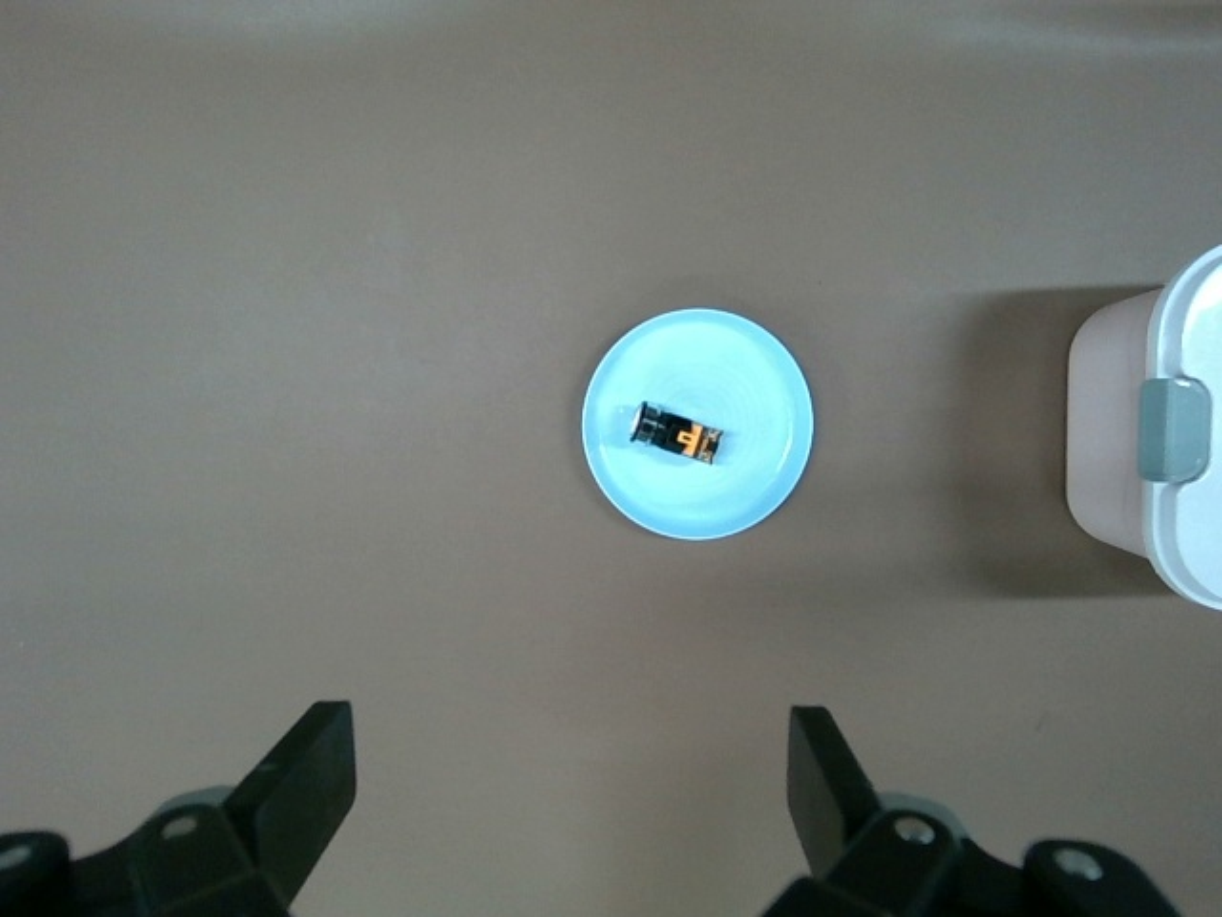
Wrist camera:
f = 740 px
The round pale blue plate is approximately 18.7 cm in width.
